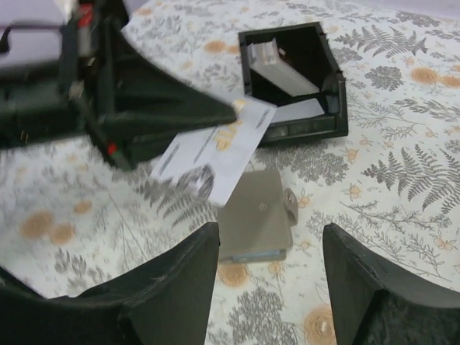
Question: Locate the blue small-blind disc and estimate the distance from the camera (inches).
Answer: This image doesn't seem to have a blue small-blind disc in it.

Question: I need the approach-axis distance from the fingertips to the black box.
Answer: The forward distance from the fingertips along the gripper's pointing direction to the black box is 11.7 in.

